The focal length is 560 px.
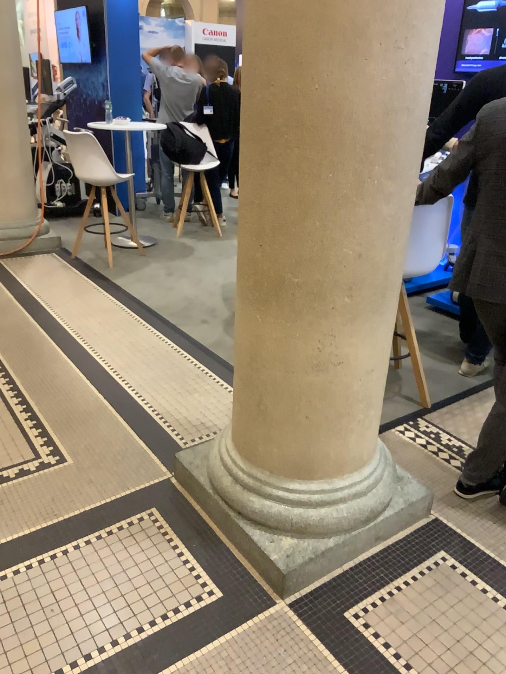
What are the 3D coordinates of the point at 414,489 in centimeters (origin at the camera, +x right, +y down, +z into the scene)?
(60, 58, 212)

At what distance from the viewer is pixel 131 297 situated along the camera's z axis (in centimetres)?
420

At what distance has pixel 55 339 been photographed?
136 inches

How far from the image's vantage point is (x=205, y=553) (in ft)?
6.32

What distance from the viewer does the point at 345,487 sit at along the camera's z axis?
6.28 feet

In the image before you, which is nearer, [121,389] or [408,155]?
[408,155]

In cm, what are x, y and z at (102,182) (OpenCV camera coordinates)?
(-124, -126, 462)

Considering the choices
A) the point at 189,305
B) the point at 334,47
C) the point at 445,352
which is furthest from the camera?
the point at 189,305

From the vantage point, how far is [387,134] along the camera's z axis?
4.80 feet

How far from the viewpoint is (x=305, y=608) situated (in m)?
1.73

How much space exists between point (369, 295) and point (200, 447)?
1.00m

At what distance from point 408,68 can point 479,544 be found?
160 centimetres

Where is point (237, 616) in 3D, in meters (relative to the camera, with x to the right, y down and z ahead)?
(-0.05, 0.85, 1.70)

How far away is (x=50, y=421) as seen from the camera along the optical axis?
2611 millimetres

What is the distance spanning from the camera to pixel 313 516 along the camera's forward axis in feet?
6.11

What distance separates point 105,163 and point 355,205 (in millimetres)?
3574

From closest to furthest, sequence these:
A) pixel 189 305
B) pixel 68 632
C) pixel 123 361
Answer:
pixel 68 632 < pixel 123 361 < pixel 189 305

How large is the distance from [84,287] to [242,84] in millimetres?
3126

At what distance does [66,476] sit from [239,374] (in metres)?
0.93

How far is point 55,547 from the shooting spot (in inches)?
75.9

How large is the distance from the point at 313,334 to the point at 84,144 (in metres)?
3.60

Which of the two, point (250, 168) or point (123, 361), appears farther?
point (123, 361)

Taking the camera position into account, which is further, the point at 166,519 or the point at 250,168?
the point at 166,519
